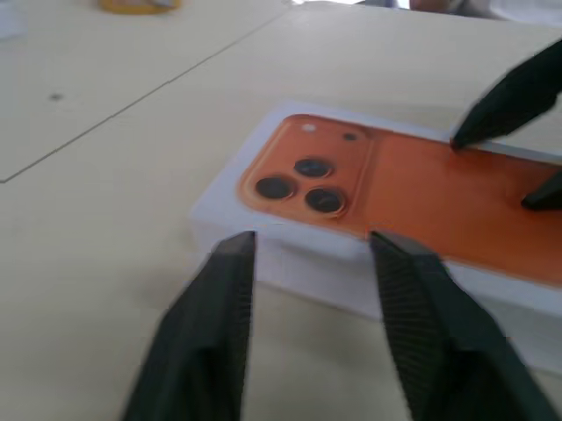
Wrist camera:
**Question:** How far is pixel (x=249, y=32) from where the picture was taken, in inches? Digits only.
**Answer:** 15.6

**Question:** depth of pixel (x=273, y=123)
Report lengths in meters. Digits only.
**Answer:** 0.169

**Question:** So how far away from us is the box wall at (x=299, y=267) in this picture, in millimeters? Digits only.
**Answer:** 119

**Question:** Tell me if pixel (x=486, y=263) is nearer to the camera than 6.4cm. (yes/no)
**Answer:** no

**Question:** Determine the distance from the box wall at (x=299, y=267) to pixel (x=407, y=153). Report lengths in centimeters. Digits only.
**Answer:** 7.4

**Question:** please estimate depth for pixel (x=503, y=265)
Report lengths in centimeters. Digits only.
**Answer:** 10.9

